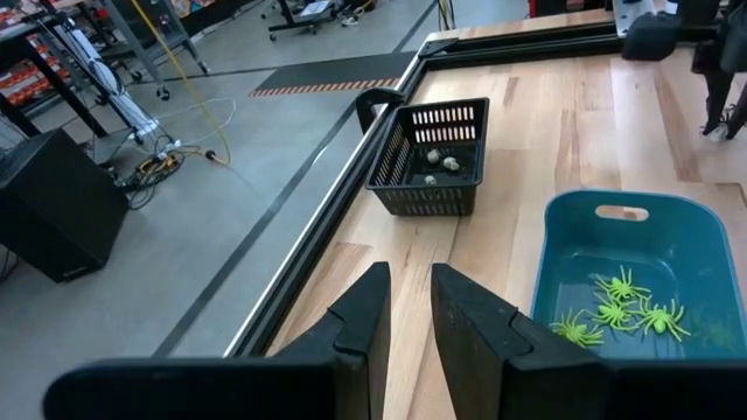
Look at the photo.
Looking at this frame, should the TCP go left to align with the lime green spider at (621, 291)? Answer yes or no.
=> No
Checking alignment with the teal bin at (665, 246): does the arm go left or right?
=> Right
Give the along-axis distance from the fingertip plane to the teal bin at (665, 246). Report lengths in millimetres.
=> ~154 millimetres
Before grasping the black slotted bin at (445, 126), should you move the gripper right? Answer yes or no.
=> Yes
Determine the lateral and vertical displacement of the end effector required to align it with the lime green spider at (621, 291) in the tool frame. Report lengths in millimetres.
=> 168 millimetres right, 91 millimetres down
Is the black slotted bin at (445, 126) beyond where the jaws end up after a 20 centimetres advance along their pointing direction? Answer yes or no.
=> Yes
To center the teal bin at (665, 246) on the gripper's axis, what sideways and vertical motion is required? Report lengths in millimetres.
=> 201 millimetres right, 61 millimetres down
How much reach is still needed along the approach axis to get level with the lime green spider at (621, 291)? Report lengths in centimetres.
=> ~14.2 centimetres
